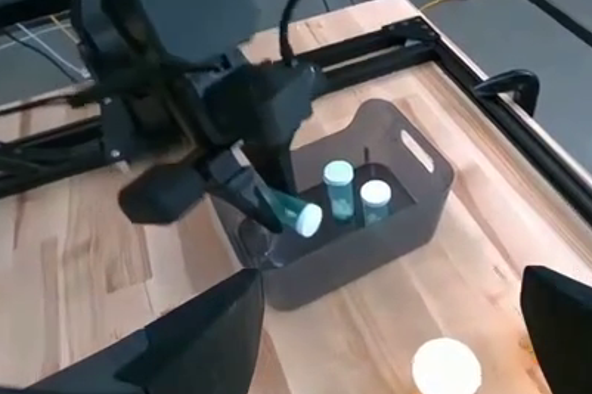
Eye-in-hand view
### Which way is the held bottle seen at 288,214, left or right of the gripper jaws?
Left.

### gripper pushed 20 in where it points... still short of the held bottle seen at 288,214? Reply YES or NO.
NO.

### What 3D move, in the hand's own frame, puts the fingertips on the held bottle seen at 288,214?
2.4 in to the left, 3.0 in down, 9.1 in forward.

